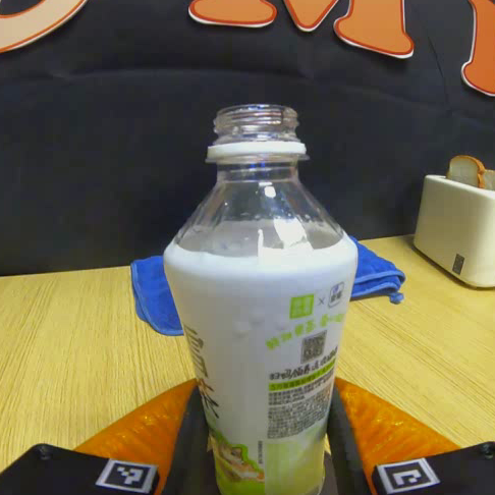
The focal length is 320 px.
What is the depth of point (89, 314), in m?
0.330
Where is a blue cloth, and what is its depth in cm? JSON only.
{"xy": [380, 279], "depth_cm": 40.1}
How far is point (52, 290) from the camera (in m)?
0.367
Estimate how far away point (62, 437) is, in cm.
16.6
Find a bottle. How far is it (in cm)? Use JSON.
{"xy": [262, 254], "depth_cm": 7.6}
